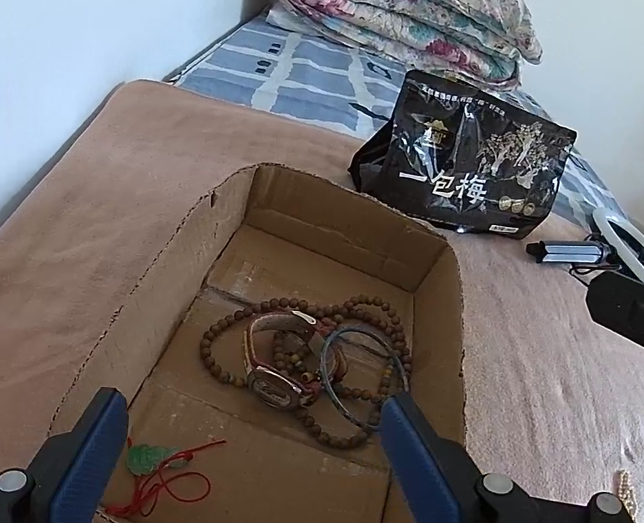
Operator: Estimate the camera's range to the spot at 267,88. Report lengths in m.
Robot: 0.625
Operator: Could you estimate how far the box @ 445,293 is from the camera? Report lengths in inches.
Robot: 11.5
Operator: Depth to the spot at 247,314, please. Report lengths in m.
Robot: 0.275
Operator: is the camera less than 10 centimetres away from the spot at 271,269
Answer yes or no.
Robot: No
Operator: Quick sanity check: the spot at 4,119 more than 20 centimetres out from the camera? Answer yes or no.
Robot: Yes
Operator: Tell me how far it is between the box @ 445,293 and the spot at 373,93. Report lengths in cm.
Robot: 55.7
